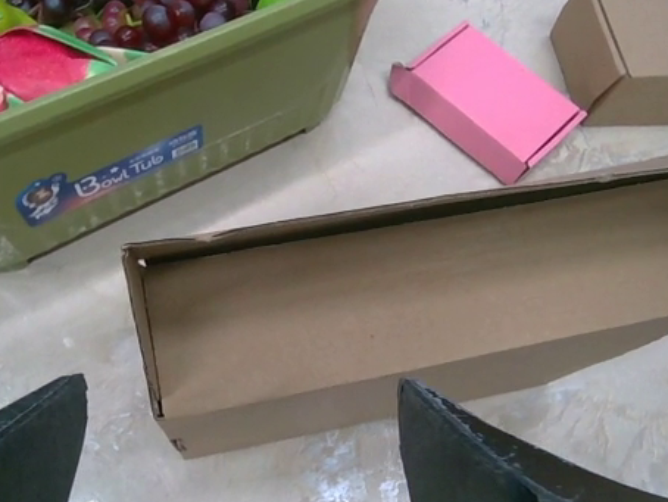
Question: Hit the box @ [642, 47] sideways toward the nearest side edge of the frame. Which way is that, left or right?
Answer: right

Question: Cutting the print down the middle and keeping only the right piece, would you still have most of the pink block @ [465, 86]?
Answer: yes

